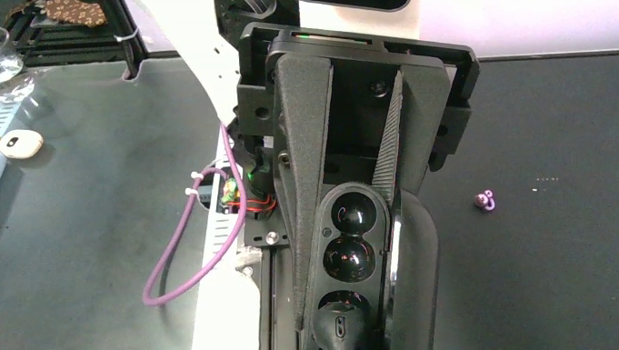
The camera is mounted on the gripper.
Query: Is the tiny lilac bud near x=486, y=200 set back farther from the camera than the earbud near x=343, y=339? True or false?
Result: True
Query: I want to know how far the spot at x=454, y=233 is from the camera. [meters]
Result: 0.486 m
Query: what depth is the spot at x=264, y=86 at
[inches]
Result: 6.7 in
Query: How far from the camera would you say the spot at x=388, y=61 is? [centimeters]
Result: 14.7 cm
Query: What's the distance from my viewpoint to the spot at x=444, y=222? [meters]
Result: 0.496 m
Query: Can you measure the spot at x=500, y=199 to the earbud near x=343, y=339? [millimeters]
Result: 468 mm
